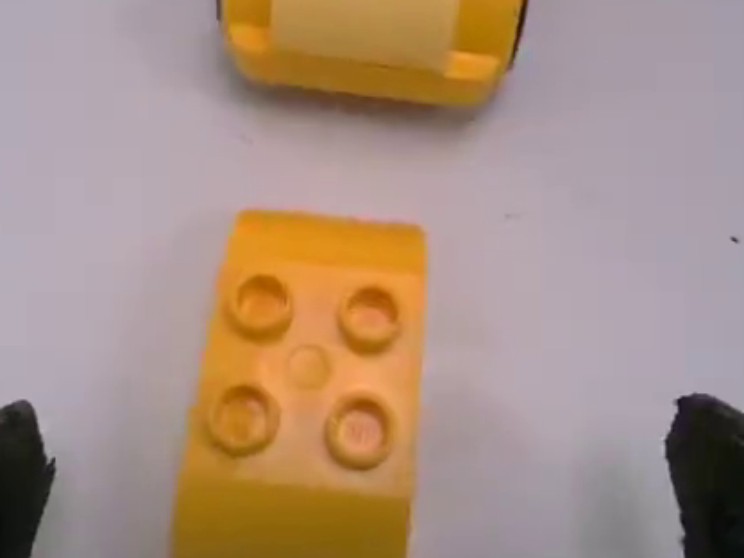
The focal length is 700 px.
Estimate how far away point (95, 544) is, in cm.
10.6
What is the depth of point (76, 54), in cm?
15.2
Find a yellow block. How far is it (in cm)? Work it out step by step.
Location: (295, 480)
Edge pixels: (193, 405), (414, 425)
Size in the image = sqrt((414 - 193)**2 + (425 - 405)**2) = 222 px
True size ~ 3.0 cm
Depth = focal length * true size / size in the image = 700 * 3.0 / 222 = 9.5 cm
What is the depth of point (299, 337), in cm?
9.9
